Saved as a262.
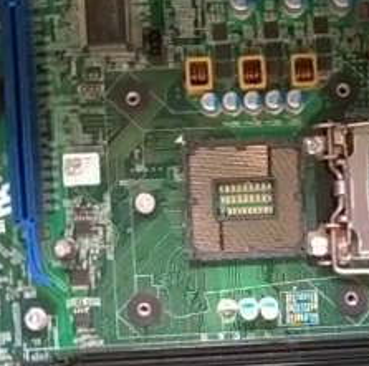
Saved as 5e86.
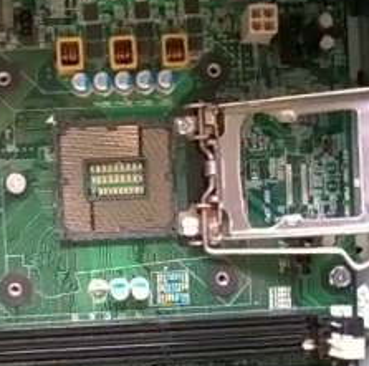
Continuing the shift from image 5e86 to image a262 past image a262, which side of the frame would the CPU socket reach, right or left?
right

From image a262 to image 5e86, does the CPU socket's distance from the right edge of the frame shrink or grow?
grow

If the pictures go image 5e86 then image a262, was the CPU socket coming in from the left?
yes

